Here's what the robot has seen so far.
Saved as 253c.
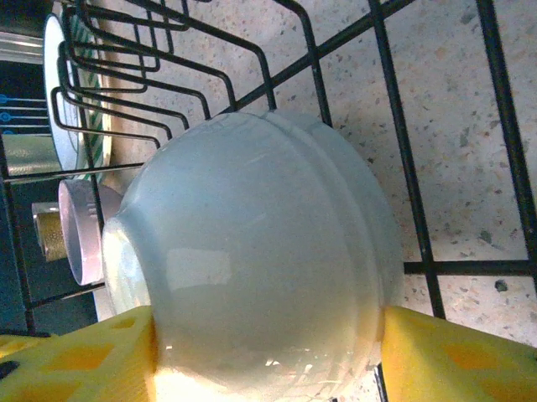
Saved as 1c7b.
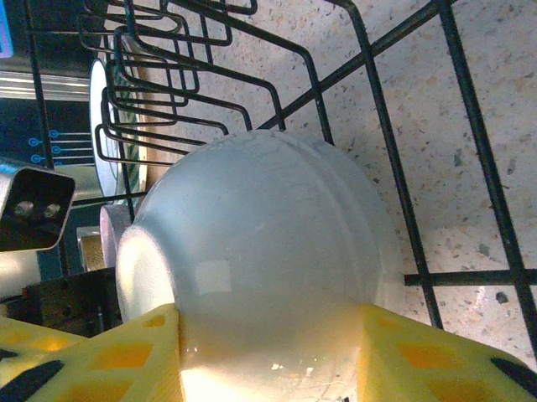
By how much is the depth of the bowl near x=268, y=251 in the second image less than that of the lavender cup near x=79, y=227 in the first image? 8.8 inches
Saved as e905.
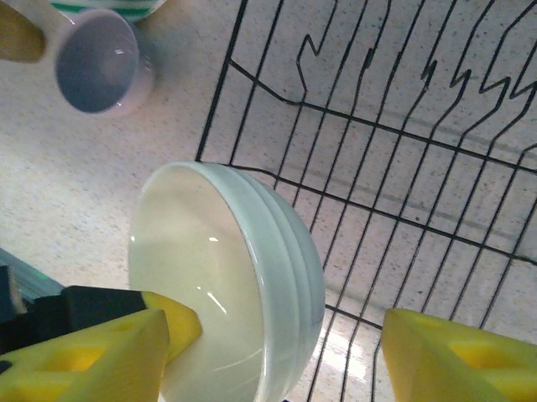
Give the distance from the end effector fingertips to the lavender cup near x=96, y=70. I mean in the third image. 16.7 inches
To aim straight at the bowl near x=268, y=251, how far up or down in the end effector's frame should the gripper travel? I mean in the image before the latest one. up 0.9 inches
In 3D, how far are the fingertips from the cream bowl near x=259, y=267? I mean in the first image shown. 1.0 inches
